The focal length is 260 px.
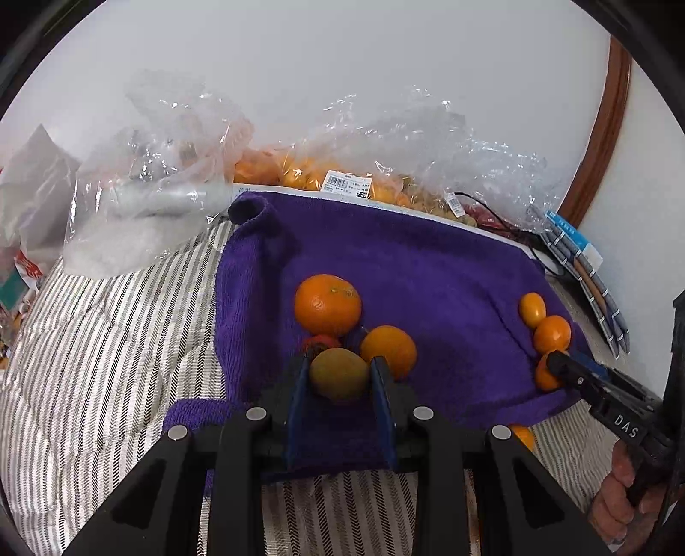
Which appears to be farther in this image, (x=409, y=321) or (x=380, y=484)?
(x=409, y=321)

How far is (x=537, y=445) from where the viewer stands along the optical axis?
0.138 m

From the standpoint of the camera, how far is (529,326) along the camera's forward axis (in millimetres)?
221

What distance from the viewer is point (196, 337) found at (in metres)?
0.150

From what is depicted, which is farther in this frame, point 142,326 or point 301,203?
point 301,203

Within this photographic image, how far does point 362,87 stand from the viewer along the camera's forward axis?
290mm

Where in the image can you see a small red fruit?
[321, 342]

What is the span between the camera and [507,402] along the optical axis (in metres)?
0.160

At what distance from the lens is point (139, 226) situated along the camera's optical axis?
0.679 ft

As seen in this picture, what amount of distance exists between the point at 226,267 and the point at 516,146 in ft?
1.855

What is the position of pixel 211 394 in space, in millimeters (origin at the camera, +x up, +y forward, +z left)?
(-55, 128, 71)

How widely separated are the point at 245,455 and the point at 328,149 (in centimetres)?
35.1

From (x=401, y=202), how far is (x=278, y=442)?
11.94 inches

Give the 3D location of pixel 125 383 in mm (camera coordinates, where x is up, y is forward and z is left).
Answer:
(-53, 113, 127)

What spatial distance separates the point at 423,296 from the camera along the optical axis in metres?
0.219

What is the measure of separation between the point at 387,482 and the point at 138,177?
0.270 m

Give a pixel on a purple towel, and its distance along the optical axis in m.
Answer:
(428, 274), 0.246 m

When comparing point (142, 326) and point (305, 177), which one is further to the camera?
point (305, 177)

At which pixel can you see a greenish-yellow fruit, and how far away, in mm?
(338, 374), 109 mm

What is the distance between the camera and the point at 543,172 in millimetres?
404
